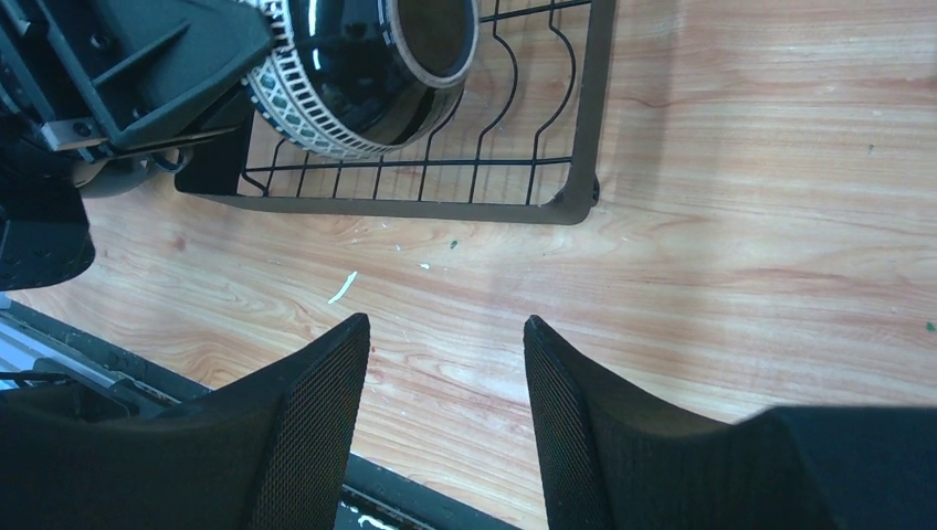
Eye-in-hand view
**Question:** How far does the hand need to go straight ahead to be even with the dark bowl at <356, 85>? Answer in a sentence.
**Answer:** For the fingertips to be even with the dark bowl at <356, 85>, the arm must advance 7.7 centimetres.

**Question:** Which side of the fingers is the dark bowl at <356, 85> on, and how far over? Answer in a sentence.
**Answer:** To line the gripper up with the dark bowl at <356, 85>, it needs to move 3.3 centimetres to the left.

